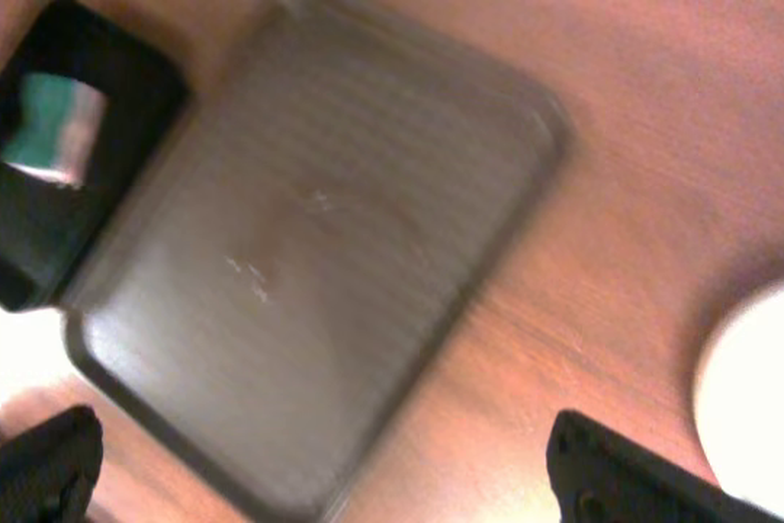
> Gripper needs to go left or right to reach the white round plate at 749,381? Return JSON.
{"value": "right"}
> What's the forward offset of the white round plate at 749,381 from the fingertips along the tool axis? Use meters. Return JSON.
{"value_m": 0.189}
